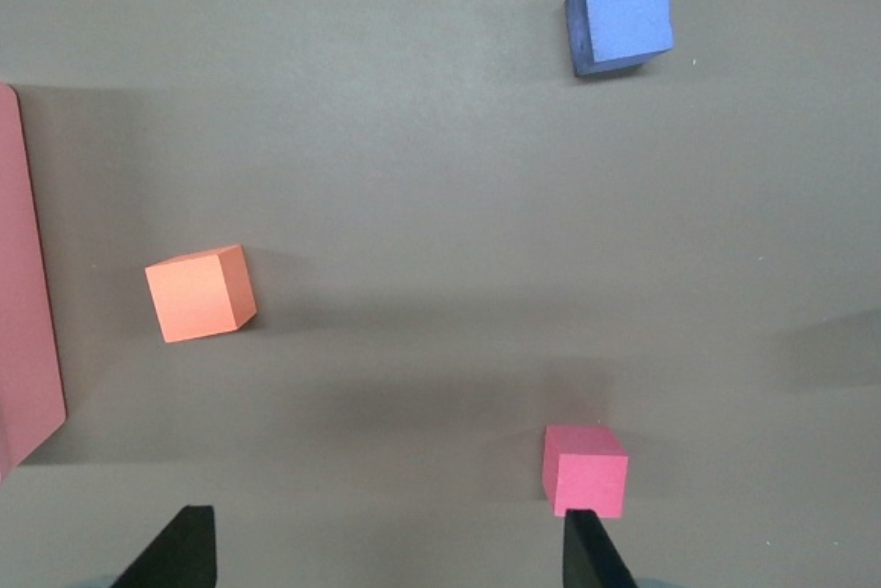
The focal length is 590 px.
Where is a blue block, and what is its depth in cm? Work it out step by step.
Pixel: (619, 20)
Endpoints: (568, 28), (668, 10)
Size in pixels = √((668 − 568)² + (28 − 10)²) = 102 px
Physical size ≈ 7.4 cm
Depth = focal length × physical size ÷ size in pixels = 590 × 7.4 ÷ 102 = 42.8 cm
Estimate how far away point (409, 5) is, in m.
0.472
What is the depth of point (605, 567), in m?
0.120
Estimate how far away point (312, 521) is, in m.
0.571
